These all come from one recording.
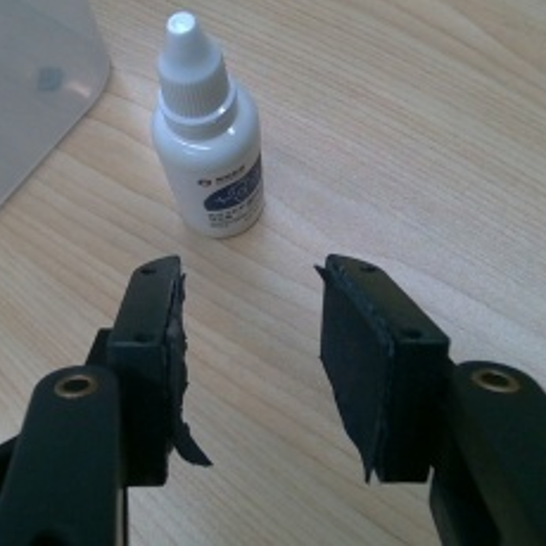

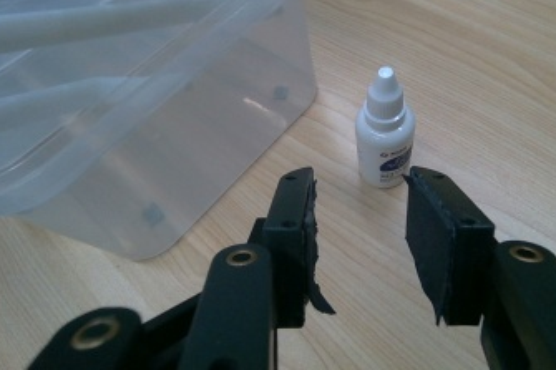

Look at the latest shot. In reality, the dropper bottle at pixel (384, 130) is 3 cm wide.
